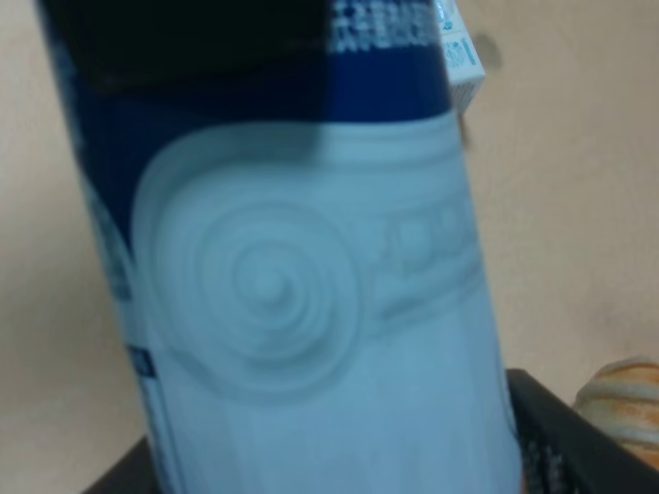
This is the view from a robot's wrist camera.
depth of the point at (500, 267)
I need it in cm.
It's 32.2 cm away.
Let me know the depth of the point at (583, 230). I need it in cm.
About 33.6 cm from the camera.
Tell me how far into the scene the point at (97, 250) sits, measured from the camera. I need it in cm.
29.4 cm, roughly.
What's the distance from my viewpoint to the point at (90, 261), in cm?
It's 29.5 cm away.
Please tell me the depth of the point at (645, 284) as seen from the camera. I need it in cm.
Estimated at 33.2 cm.
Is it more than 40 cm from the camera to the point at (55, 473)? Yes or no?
No.
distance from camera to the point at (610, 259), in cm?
I'd say 33.3 cm.
